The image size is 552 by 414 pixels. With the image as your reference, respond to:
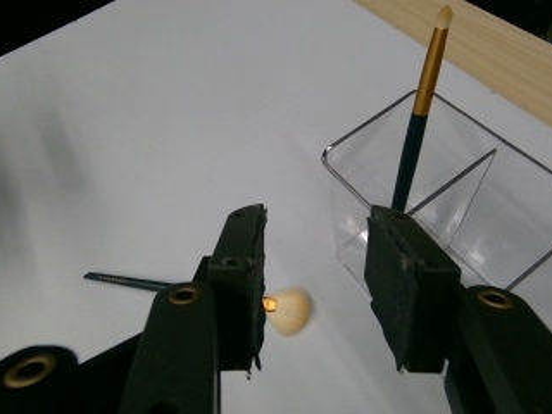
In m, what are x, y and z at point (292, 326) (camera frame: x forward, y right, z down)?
(0.223, 0.010, 0.071)

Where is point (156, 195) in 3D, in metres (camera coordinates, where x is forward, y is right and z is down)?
(0.300, -0.096, -0.009)

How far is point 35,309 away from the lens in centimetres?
26.8

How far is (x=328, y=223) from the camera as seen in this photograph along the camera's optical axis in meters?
0.258

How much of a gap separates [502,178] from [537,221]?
24 millimetres

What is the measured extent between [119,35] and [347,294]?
1.285ft

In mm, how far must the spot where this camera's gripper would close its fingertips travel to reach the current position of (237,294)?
43

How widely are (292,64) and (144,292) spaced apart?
9.33 inches

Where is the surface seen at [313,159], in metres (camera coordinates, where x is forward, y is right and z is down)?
(0.289, 0.029, -0.036)

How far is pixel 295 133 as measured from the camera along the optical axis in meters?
0.305

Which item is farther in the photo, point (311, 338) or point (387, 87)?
point (387, 87)

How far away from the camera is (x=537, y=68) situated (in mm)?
326

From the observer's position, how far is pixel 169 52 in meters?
0.396

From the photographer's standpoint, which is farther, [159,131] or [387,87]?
[159,131]

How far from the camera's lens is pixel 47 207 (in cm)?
31.6

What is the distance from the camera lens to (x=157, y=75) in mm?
379

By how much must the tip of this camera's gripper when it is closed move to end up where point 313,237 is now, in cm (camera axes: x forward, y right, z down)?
(14.3, 1.5, 1.4)

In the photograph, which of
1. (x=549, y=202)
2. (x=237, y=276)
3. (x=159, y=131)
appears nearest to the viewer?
(x=237, y=276)

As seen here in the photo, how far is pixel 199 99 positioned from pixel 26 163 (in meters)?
0.172

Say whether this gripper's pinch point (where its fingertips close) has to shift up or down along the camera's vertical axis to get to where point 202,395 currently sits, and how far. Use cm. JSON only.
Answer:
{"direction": "down", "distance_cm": 1.9}

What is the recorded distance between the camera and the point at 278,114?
1.050 ft

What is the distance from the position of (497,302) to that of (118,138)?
34.2 cm

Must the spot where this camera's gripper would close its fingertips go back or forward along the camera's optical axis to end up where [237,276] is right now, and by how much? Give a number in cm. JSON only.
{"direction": "back", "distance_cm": 3.8}

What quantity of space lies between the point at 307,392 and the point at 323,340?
0.096 ft

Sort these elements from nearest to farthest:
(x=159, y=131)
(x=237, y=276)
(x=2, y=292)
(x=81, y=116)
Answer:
1. (x=237, y=276)
2. (x=2, y=292)
3. (x=159, y=131)
4. (x=81, y=116)

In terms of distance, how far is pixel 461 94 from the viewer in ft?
0.976

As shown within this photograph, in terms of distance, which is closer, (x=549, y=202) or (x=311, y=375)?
(x=549, y=202)
